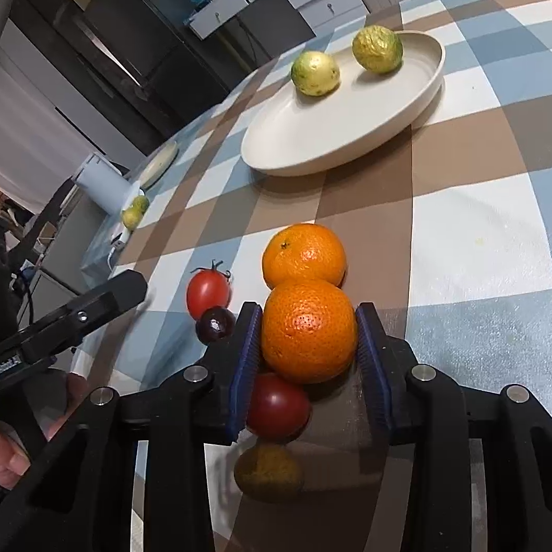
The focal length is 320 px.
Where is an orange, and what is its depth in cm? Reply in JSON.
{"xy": [308, 329], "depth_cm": 10.5}
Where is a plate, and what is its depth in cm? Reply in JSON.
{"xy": [299, 133], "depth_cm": 29.0}
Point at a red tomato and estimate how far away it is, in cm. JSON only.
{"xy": [209, 289], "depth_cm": 19.3}
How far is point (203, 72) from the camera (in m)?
1.884
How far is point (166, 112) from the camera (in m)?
2.361
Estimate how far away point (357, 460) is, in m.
0.103
